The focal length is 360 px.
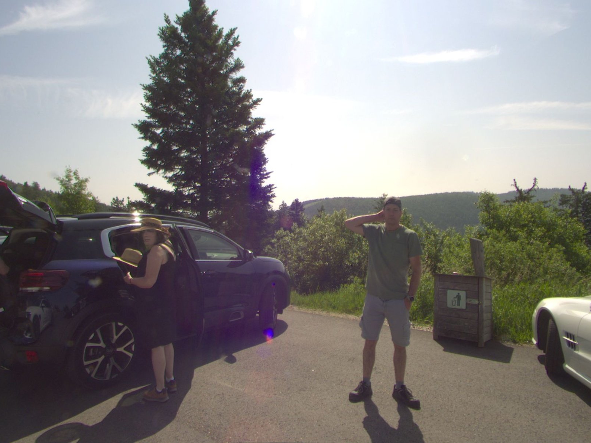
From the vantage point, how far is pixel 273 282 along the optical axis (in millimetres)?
6013

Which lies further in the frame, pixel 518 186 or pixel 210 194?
pixel 518 186

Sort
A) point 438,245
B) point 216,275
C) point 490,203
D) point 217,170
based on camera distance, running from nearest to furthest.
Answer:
point 216,275, point 217,170, point 490,203, point 438,245

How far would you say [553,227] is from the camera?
1469 centimetres

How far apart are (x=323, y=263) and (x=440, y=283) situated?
47.0ft

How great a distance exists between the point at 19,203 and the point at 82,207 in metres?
16.1

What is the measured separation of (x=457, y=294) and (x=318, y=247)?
1559cm

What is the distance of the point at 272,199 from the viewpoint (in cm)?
1674

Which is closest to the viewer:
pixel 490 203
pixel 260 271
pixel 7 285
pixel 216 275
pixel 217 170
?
pixel 7 285

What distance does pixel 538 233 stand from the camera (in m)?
14.2

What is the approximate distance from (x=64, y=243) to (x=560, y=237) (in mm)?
16479

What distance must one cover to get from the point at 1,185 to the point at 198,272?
178cm

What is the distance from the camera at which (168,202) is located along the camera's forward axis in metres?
13.5

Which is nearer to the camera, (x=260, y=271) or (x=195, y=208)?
(x=260, y=271)

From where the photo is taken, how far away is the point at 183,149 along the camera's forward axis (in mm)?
14126

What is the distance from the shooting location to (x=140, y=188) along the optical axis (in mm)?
15064

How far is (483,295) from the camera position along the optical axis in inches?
201

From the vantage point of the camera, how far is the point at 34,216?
3095 millimetres

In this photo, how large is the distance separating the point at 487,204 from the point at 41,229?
15.9 metres

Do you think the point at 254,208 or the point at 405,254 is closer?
the point at 405,254

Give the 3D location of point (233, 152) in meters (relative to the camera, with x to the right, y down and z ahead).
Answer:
(-2.46, -2.62, 14.26)

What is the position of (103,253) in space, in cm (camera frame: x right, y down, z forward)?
(-186, 30, 341)

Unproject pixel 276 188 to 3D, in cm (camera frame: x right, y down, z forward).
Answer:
(-85, -142, 1602)
